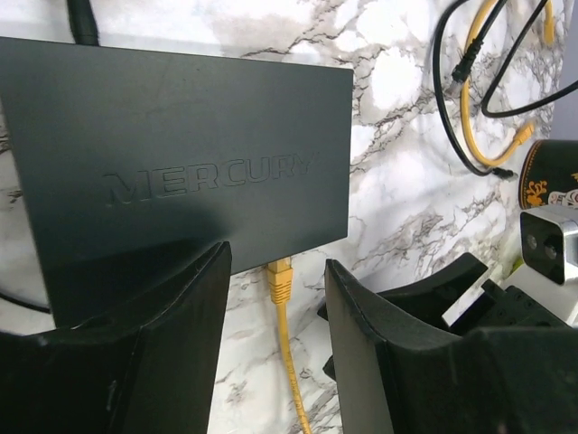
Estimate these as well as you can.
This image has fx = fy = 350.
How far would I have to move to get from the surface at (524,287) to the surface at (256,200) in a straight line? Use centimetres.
Approximately 18.1 cm.
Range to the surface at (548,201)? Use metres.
Approximately 0.451 m.
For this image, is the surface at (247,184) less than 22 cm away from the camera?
Yep.
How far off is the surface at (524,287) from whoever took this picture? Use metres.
Approximately 0.224 m.
